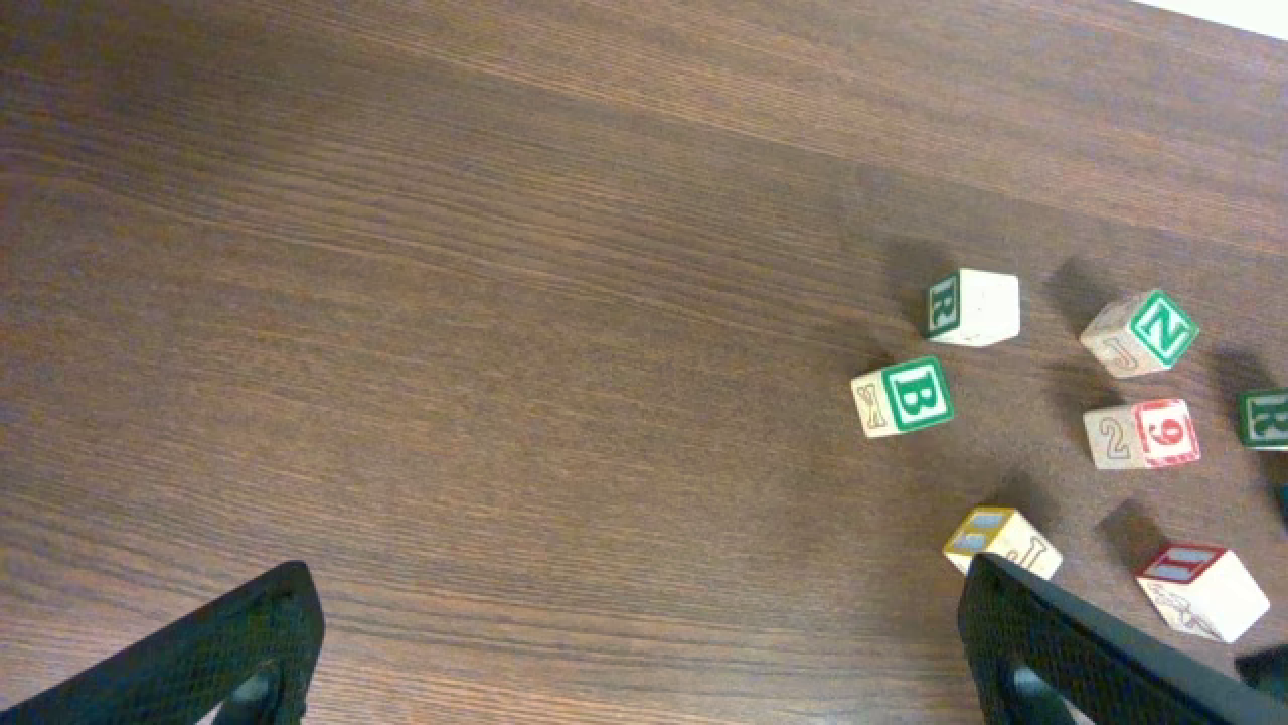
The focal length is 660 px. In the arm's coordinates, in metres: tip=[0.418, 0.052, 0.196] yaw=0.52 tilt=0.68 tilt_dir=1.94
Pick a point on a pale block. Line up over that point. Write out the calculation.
Pale block: pixel (1210, 601)
Spot straight below the gripper: (587, 534)
Gap right in the image: about 0.285 m
Gap up in the image: about -0.030 m
Image right, in the arm's axes = (cos(yaw), sin(yaw)) = (cos(0.52), sin(0.52)) = (0.868, 0.497)
Image up, in the arm's axes = (-sin(yaw), cos(yaw)) = (-0.497, 0.868)
Move = gap right * image right + gap up * image up = 0.285 * (0.868, 0.497) + (-0.030) * (-0.497, 0.868) = (0.262, 0.116) m
Goal = tip + move = (0.418, 0.052) + (0.262, 0.116) = (0.680, 0.168) m
Length of the move = sqrt(0.262^2 + 0.116^2) = 0.287 m
Already lined up (within 0.02 m)? 0.287 >= 0.02, so no
